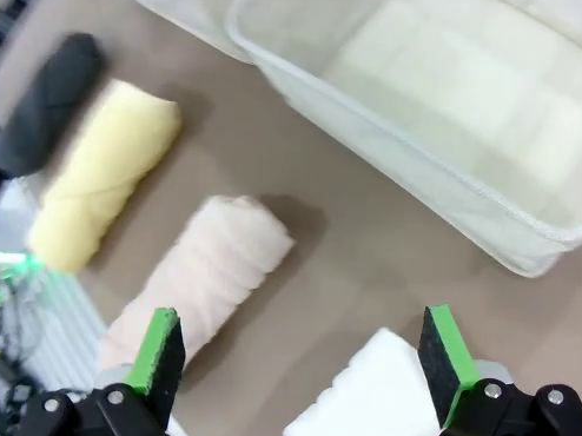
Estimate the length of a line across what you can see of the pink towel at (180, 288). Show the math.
Actual span ≈ 7.1 cm
Edges: (157, 266), (220, 324)
Apparent span = √((220 − 157)² + (324 − 266)²) = 86 px
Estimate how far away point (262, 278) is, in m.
0.345
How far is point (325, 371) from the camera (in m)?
0.338
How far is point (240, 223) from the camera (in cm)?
31.6
